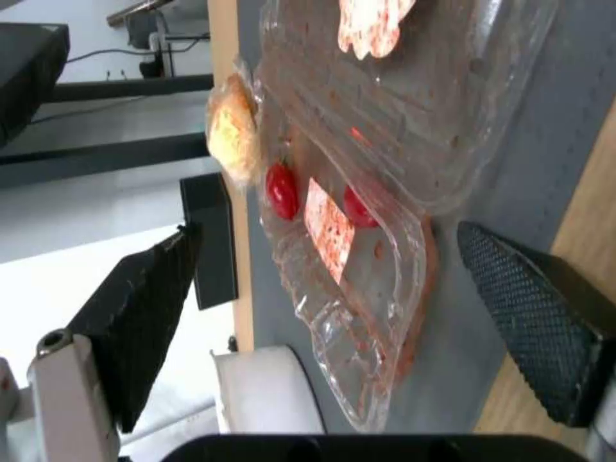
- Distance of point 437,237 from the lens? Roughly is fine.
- 5 in
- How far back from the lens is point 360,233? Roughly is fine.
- 7 in
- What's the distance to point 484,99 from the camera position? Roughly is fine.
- 4 in
